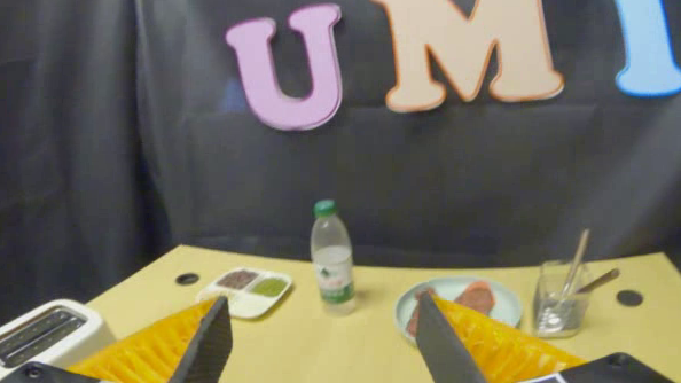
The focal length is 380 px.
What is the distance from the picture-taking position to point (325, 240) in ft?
1.878

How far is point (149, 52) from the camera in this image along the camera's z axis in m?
0.857

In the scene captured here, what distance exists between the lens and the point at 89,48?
800mm

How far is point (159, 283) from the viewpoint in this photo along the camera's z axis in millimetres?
706

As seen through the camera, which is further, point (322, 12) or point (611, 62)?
point (322, 12)

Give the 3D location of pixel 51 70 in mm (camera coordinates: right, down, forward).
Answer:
(-753, -340, 712)

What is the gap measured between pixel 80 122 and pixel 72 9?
1.245ft

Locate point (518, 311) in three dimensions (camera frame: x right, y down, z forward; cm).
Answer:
(28.3, 22.5, 52.6)

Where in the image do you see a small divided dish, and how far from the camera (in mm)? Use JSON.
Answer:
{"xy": [250, 290], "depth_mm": 659}

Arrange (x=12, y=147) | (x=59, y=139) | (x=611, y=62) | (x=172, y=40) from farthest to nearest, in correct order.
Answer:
(x=172, y=40) > (x=59, y=139) > (x=12, y=147) > (x=611, y=62)

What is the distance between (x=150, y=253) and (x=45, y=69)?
671 mm

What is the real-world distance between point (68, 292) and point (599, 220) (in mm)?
1278

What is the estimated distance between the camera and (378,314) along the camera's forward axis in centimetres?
59.5

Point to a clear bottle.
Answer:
(331, 256)

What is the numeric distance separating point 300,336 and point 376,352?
123 mm

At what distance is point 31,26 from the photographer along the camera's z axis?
2.062ft

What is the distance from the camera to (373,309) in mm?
611

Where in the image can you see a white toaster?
(33, 338)

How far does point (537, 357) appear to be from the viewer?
0.306 ft

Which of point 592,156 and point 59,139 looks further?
point 59,139
